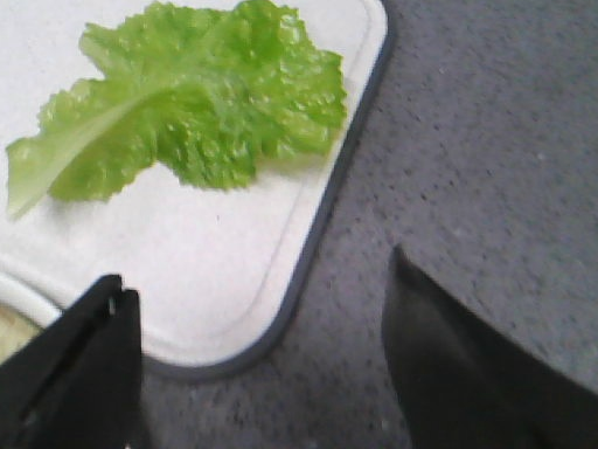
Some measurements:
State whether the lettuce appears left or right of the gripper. Left.
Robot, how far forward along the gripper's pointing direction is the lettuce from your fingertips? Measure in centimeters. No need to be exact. 16 cm.
